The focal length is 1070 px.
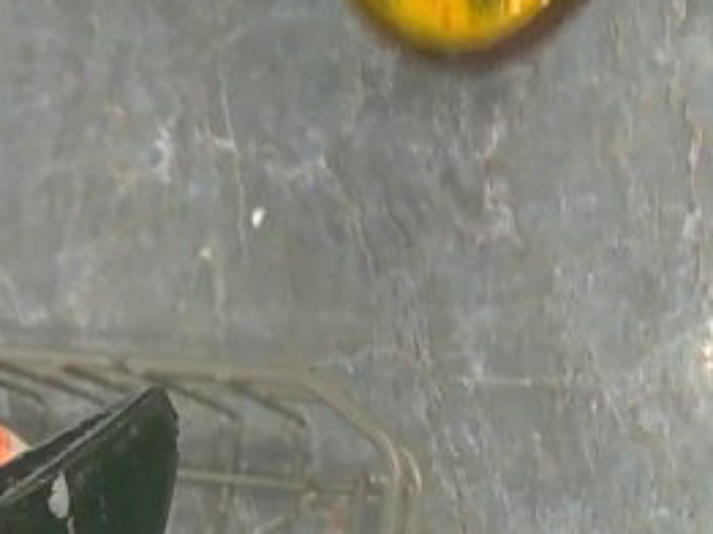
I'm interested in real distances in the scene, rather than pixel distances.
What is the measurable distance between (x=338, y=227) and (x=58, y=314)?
129 mm

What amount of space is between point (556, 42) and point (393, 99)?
77 millimetres

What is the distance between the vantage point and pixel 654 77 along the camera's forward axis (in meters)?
0.450

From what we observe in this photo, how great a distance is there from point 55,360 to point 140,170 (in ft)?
0.487

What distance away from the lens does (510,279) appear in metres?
0.440

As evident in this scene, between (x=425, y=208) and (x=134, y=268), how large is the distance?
0.131m

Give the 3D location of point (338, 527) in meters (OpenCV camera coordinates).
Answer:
(-0.006, 0.103, 0.428)

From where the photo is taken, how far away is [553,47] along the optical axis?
1.528 ft

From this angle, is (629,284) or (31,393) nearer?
(629,284)

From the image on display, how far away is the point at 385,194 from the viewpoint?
465 mm

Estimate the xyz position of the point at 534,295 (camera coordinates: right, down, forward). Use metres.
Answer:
(0.074, 0.012, 0.435)

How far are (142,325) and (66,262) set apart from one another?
49 millimetres

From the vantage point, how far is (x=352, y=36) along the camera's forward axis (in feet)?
1.613

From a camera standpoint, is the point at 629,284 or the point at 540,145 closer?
the point at 629,284

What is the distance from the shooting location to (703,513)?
1.293ft

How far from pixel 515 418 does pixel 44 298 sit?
0.707 ft

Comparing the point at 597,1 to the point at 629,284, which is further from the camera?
the point at 597,1

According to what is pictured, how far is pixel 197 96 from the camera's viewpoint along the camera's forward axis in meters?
0.502

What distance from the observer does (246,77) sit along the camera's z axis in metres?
0.498

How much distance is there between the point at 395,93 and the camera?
47.8cm

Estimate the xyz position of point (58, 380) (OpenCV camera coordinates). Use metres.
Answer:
(-0.124, 0.048, 0.466)
